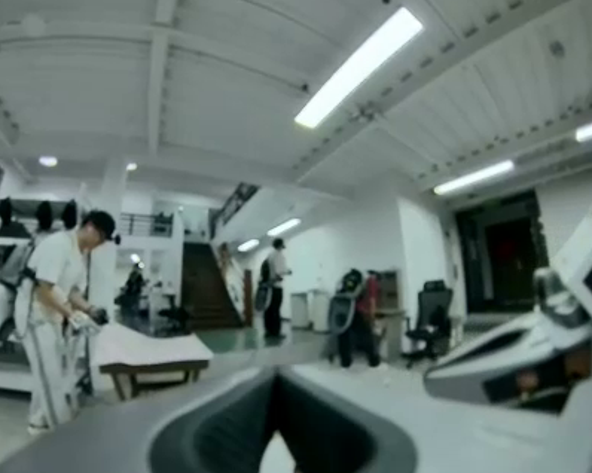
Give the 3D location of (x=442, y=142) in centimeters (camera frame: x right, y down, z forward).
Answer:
(201.1, -131.0, 273.7)

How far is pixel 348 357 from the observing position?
8.328 ft

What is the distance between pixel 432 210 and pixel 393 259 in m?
1.548

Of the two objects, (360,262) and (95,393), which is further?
(360,262)

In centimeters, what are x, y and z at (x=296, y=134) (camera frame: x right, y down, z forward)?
(2.3, -123.6, 261.7)

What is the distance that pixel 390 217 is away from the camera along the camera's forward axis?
330.8 centimetres

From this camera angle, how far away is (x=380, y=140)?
2738 mm

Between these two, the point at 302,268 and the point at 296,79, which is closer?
the point at 296,79

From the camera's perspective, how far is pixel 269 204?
178.67 inches

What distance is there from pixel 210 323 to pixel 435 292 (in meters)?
3.987

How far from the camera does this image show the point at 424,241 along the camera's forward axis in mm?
3448

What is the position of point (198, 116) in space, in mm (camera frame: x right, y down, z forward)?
(-1009, -1304, 2127)

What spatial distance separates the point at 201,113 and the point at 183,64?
0.612 meters

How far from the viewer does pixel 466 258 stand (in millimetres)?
4611

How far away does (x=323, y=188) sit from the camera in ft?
11.953

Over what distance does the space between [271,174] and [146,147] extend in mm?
1702

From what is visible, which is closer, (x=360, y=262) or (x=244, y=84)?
(x=244, y=84)

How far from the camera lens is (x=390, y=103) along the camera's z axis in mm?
1946

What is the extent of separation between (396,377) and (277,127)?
122.56 inches

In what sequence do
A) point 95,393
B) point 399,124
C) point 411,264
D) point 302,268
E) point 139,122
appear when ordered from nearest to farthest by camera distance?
1. point 95,393
2. point 139,122
3. point 399,124
4. point 411,264
5. point 302,268

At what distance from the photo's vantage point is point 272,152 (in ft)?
9.641

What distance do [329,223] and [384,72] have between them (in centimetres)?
284.9

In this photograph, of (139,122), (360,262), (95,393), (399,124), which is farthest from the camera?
(360,262)
